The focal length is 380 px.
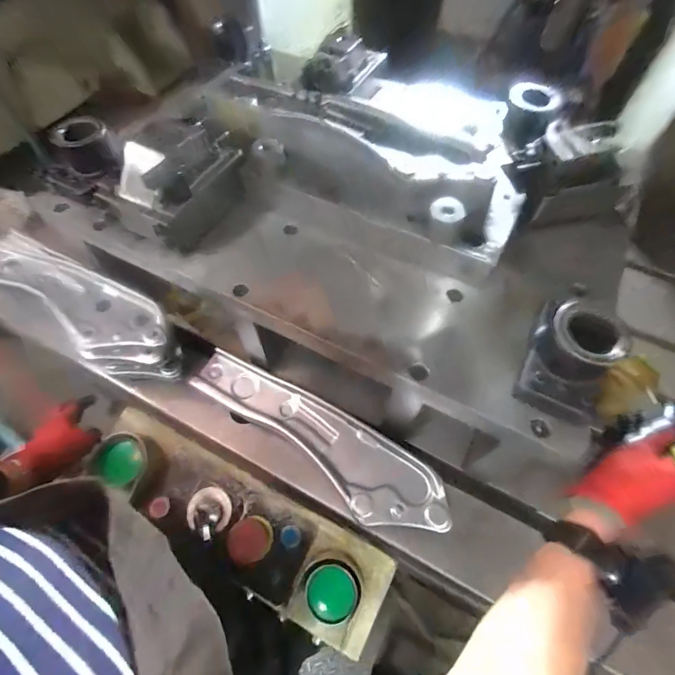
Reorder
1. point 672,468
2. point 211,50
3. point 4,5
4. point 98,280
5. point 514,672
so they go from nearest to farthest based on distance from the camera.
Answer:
point 514,672, point 672,468, point 98,280, point 211,50, point 4,5

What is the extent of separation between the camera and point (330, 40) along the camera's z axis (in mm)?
640

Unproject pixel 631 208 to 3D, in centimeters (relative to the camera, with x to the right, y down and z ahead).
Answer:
(42.5, -18.7, 55.2)

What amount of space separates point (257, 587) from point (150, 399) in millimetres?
339

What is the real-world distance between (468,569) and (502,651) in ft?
0.73

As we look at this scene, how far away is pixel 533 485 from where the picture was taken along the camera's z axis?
0.55m

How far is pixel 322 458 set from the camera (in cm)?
57.9

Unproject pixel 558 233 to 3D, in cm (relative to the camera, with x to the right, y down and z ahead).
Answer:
(31.2, -14.6, 53.9)

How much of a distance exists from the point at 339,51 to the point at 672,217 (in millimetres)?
738

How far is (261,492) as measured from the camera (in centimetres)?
59.1

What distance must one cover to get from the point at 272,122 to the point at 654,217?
0.79 meters

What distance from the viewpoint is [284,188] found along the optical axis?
1.706ft

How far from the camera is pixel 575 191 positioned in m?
0.49

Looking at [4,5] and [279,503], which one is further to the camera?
[4,5]

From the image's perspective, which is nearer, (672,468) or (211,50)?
(672,468)

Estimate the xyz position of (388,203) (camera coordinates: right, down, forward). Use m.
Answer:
(0.067, -0.177, 0.504)

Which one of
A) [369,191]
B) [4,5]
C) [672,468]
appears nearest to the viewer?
[672,468]

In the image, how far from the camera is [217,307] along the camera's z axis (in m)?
0.68

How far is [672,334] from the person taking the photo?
0.69 metres

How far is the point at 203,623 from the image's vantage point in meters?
0.27

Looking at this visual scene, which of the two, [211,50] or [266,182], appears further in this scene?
[211,50]

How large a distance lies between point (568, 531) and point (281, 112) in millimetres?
626

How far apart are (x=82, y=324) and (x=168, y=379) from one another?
153 mm
